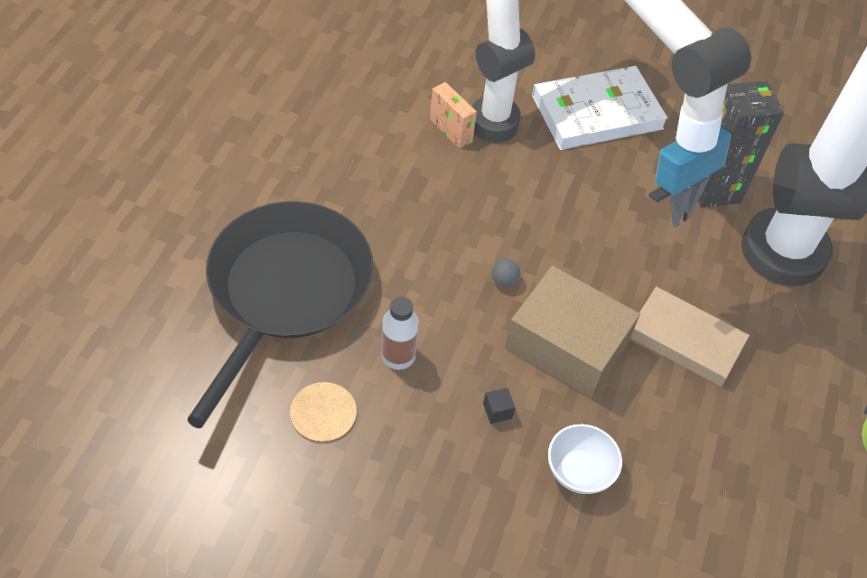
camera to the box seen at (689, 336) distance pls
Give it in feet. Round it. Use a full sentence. Along the camera's viewing axis, the box seen at (689, 336) is 5 feet out.
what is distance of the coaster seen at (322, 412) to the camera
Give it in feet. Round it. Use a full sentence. In this image, the depth of the coaster seen at (322, 412) is roughly 5 feet.
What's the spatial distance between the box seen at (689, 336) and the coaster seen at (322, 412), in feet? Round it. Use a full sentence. Going straight from the box seen at (689, 336) to the coaster seen at (322, 412) covers 2 feet.
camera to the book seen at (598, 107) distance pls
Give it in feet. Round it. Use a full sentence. From the lens, the book seen at (598, 107) is about 6 feet away.
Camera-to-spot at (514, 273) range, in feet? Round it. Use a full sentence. Judging by eye, the spot at (514, 273) is 5 feet from the camera.
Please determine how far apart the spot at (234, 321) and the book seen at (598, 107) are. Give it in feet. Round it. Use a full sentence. The spot at (234, 321) and the book seen at (598, 107) are 2 feet apart.
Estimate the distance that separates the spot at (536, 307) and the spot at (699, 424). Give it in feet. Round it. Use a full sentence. As the crow flies, the spot at (536, 307) to the spot at (699, 424) is 1 foot.
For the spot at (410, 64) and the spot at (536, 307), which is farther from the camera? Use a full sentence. Of the spot at (410, 64) and the spot at (536, 307), the more remote from the camera is the spot at (410, 64).
